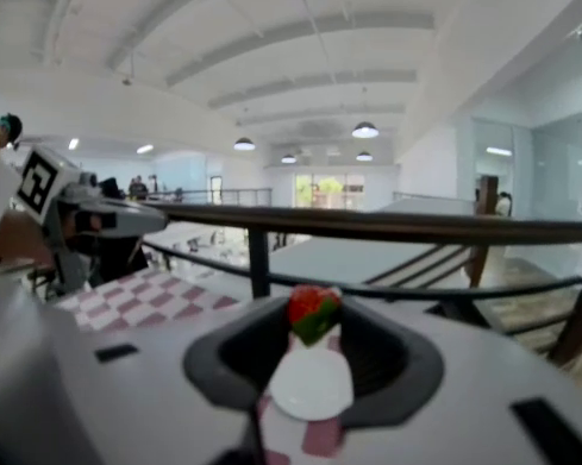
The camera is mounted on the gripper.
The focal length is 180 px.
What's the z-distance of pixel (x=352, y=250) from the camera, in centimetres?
Roughly 201.6cm.
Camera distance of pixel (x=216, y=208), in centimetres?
Around 59.8cm.
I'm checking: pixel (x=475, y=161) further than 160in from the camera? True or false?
false
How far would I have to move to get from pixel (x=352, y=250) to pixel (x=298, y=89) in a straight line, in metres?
The distance is about 4.182m.
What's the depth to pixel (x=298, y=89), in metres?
Around 3.686m.
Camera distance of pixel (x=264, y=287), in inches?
Looks like 23.4in.
